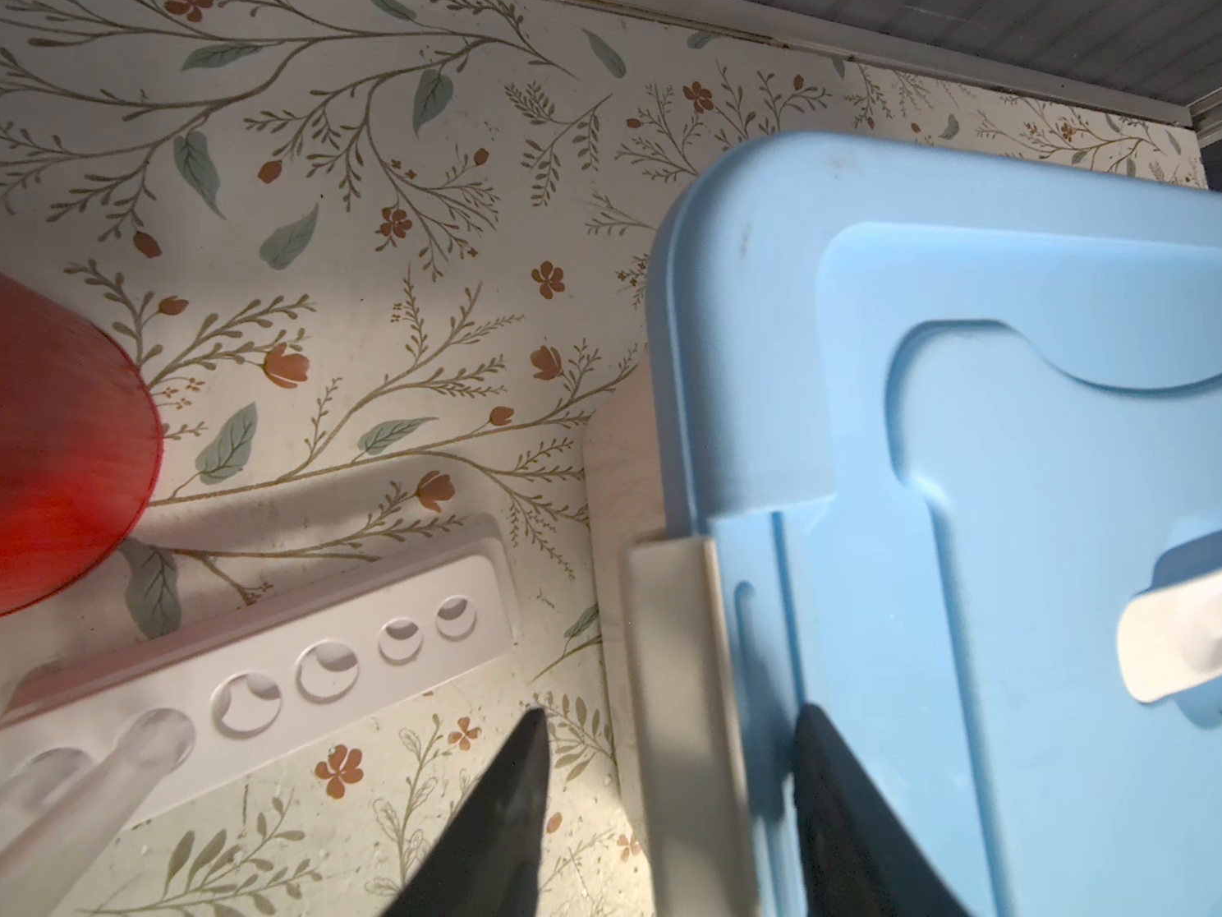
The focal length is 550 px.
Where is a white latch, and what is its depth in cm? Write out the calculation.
Pixel: (682, 700)
Opposite edges: (638, 734), (732, 725)
Apparent size = √((732 - 638)² + (734 - 725)²) = 94 px
True size ≈ 1.6 cm
Depth = focal length · true size / apparent size = 550 · 1.6 / 94 = 9.4 cm
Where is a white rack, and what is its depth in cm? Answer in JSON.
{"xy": [357, 656], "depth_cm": 18.1}
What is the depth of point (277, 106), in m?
0.23
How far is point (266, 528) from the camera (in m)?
0.21
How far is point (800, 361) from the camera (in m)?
0.10
